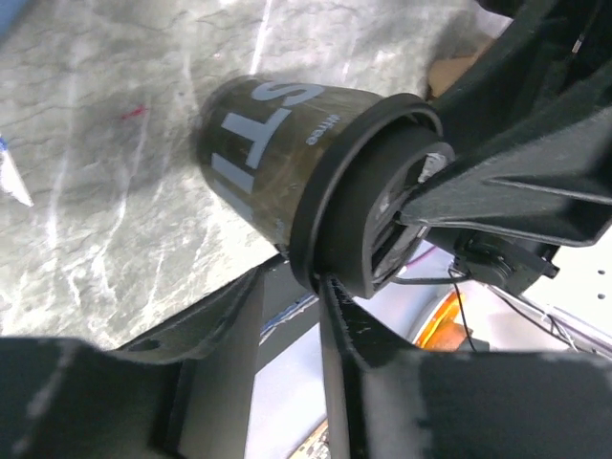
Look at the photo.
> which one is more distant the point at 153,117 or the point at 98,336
the point at 98,336
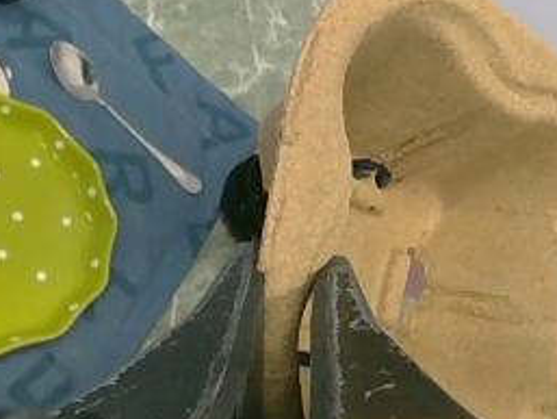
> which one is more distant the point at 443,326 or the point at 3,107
the point at 3,107
